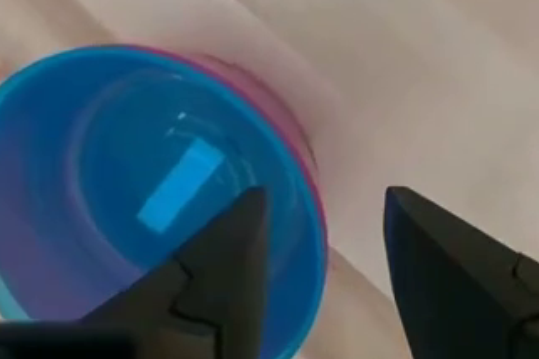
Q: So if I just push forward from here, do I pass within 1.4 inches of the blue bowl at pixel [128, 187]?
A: no
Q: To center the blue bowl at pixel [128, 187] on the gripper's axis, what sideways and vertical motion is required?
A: left 2.7 inches and down 1.7 inches
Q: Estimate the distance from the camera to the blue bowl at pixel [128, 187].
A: about 8.1 inches
